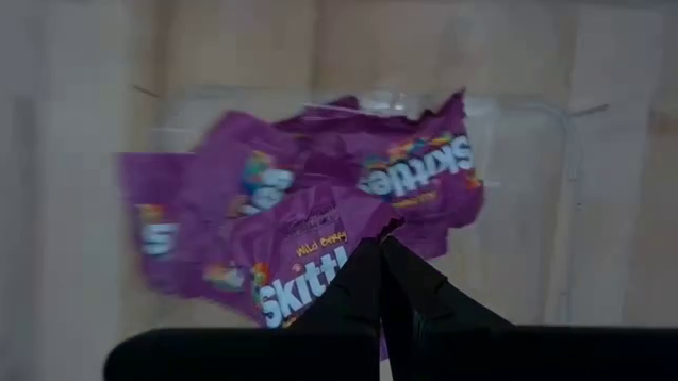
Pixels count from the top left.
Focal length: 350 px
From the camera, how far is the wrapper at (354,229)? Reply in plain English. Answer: The distance from the camera to the wrapper at (354,229) is 5.5 inches.
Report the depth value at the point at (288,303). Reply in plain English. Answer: In camera coordinates, the point at (288,303) has a depth of 5.5 inches.
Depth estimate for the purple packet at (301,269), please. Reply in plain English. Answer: The purple packet at (301,269) sits 5.5 inches from the camera.
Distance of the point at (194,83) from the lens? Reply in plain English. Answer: The depth at the point at (194,83) is 7.0 inches.
